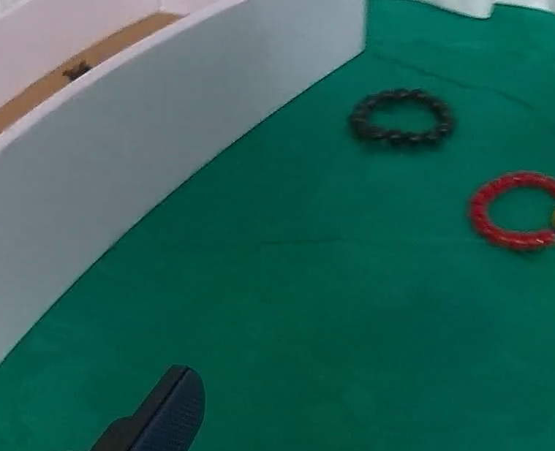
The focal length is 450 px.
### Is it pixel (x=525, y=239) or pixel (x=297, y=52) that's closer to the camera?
That would be pixel (x=525, y=239).

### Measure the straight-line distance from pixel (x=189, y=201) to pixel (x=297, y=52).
Best guess: 13.9 cm.

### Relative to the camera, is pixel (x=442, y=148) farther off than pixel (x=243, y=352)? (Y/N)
Y

